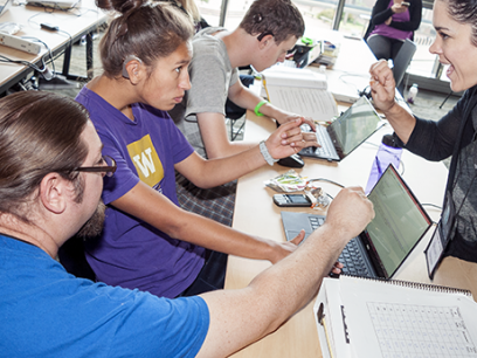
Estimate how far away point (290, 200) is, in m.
1.512
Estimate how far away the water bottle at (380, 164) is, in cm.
177.7
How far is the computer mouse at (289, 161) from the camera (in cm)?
176.9
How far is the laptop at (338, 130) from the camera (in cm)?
188.0
